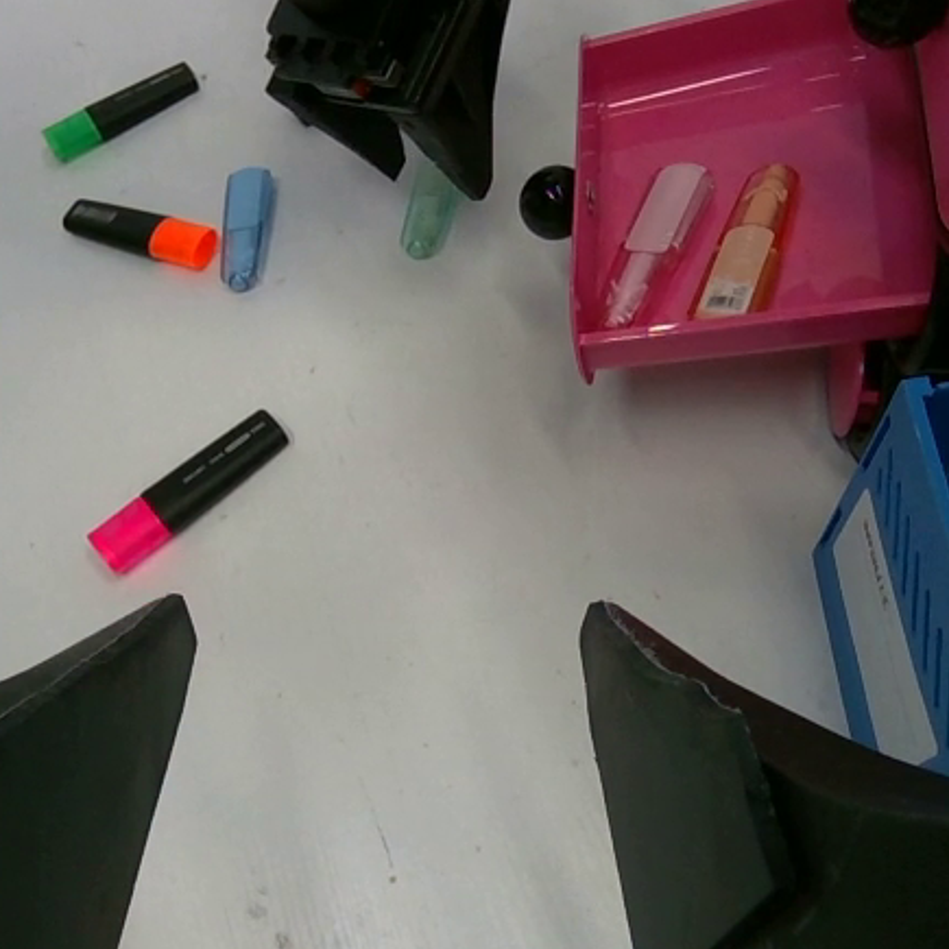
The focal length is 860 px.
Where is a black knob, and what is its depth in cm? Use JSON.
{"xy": [548, 193], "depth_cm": 35.8}
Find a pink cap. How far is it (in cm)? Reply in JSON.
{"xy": [131, 535], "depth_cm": 40.0}
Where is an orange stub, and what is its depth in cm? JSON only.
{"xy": [186, 243], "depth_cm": 48.0}
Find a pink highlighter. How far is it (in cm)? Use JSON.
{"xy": [679, 193], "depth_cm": 35.3}
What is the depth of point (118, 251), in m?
0.507
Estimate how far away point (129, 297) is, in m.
0.489
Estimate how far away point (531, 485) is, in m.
0.390
